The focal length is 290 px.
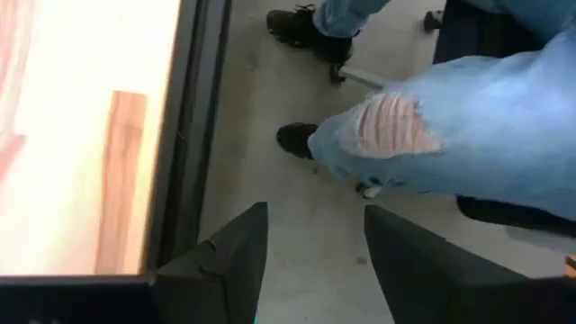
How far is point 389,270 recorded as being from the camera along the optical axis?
86mm

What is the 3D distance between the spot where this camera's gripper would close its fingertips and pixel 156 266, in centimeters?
8.9

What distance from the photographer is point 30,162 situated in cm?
13.9

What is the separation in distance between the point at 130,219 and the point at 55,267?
0.042m

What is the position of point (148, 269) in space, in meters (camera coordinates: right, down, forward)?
(-0.070, 0.052, 0.143)

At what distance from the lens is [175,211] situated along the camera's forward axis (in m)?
0.144

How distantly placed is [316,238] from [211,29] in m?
0.790

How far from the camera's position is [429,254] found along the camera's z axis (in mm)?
68

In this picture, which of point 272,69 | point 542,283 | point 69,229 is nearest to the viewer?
point 542,283

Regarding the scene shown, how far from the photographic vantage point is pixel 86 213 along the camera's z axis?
141 millimetres

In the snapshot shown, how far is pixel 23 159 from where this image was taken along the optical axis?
139mm

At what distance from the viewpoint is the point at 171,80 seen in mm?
145

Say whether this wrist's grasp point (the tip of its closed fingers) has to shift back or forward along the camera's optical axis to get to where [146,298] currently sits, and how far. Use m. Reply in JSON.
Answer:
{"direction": "back", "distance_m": 0.074}

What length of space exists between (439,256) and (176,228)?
0.392ft

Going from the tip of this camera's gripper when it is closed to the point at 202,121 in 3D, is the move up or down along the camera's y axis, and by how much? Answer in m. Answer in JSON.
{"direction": "up", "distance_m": 0.041}

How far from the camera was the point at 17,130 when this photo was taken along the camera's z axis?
139 millimetres

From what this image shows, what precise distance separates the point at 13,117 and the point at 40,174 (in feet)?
0.098

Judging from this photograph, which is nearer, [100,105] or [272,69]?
[100,105]

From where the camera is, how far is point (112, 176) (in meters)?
0.142

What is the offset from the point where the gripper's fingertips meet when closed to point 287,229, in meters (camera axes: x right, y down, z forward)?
(-0.019, 0.171, 0.755)

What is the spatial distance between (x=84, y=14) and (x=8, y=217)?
10.4 centimetres

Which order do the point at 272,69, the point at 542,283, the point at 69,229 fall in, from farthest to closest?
the point at 272,69 → the point at 69,229 → the point at 542,283

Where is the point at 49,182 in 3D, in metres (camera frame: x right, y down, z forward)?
(-0.117, 0.008, 0.140)

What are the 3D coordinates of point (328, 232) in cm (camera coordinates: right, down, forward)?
(11.3, 20.3, 87.6)

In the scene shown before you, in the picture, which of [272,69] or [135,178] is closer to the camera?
[135,178]

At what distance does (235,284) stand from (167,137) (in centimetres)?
10.1
